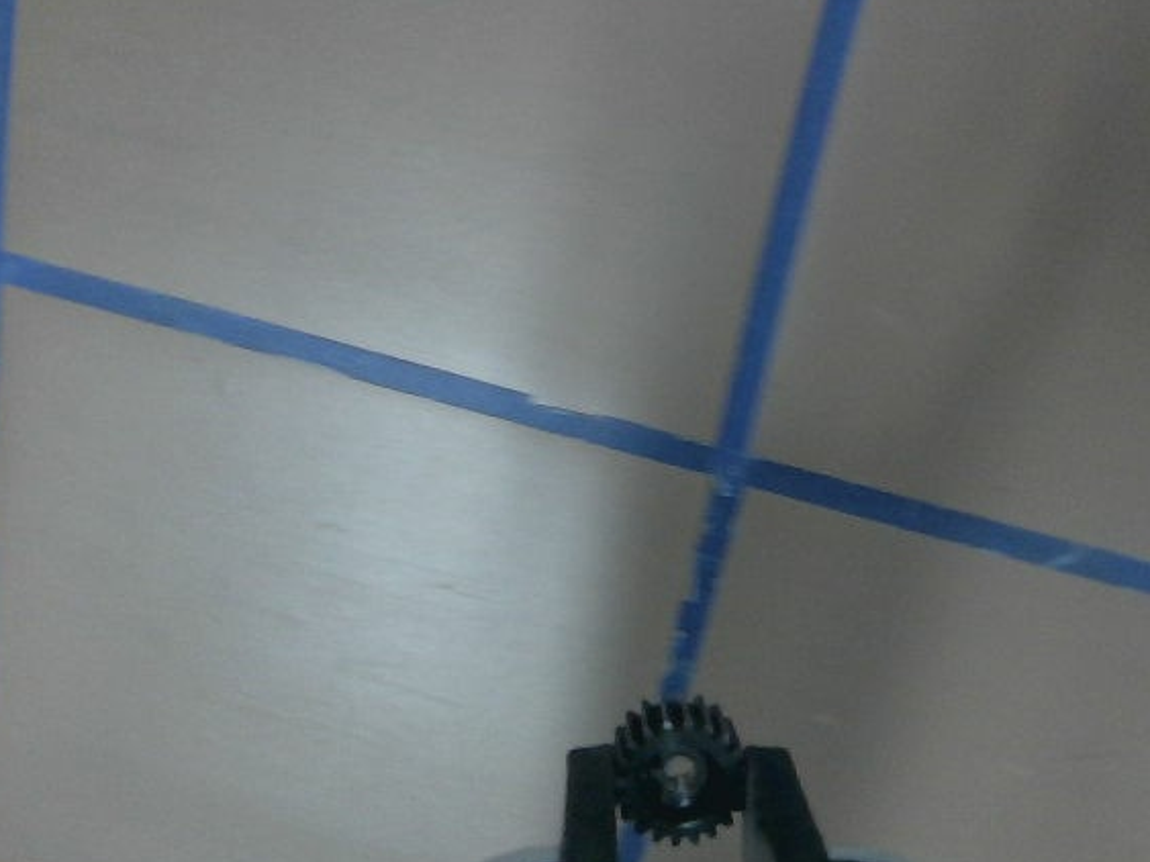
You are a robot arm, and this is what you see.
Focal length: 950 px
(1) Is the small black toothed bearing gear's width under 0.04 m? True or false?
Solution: True.
